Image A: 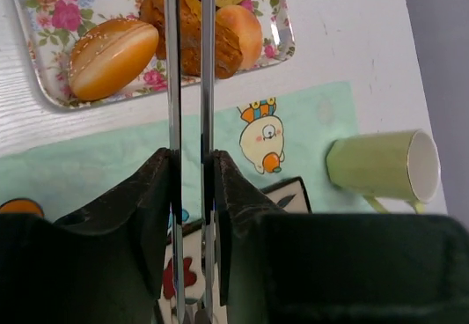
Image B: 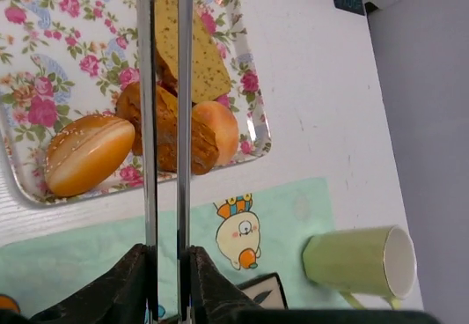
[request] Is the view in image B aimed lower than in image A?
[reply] no
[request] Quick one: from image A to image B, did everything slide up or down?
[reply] down
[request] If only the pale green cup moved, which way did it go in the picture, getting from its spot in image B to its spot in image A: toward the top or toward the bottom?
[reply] toward the top
